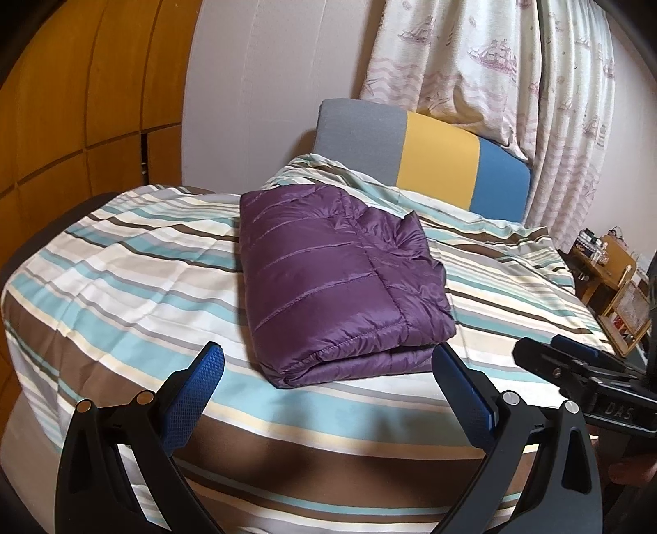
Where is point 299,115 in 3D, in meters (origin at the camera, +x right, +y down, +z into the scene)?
(-0.160, -0.878, 1.195)

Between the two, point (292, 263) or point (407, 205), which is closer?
point (292, 263)

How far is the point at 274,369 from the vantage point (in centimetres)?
21.3

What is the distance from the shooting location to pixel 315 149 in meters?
1.00

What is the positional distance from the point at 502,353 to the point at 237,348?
1.242 ft

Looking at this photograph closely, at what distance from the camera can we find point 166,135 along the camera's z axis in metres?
1.13

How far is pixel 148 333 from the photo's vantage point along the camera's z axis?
241 mm

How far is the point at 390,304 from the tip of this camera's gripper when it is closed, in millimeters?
114

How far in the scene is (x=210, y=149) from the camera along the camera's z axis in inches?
53.19

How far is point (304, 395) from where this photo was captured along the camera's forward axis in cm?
22.6

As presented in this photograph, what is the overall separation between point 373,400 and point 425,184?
1.02 meters

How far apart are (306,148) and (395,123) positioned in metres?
0.55

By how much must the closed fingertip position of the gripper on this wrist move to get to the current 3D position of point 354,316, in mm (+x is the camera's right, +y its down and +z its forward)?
(22, 0, 84)

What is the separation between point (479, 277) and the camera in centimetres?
49.2

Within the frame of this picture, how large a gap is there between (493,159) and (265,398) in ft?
4.35

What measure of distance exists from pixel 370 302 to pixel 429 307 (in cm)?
6.6

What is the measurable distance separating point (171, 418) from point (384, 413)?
0.21 m

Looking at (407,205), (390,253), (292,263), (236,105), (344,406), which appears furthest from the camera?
(236,105)

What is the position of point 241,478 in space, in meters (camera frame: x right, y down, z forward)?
(-0.070, 0.164, 0.147)

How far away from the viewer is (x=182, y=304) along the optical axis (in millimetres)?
291

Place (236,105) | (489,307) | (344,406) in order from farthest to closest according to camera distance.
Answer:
1. (236,105)
2. (489,307)
3. (344,406)

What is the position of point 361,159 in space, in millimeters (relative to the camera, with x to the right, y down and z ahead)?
(139, -493, 1000)

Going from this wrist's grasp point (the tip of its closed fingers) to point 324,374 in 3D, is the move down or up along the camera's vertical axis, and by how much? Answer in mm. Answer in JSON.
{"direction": "down", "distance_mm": 59}

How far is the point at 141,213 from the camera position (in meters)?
0.46

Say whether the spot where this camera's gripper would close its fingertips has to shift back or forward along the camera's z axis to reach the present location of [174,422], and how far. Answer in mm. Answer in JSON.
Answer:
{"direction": "back", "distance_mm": 69}

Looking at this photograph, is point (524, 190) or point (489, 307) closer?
point (489, 307)

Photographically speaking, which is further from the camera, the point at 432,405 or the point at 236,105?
the point at 236,105
